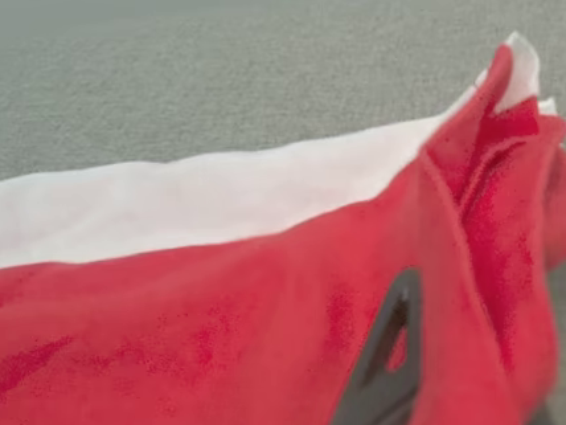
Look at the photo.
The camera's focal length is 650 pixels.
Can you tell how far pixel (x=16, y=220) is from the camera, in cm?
18.8
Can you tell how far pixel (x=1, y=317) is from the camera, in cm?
15.8
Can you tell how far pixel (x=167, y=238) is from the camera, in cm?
16.9
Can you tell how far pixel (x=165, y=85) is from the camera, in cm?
25.7
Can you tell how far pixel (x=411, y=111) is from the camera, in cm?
19.6
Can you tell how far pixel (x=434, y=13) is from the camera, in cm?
24.2
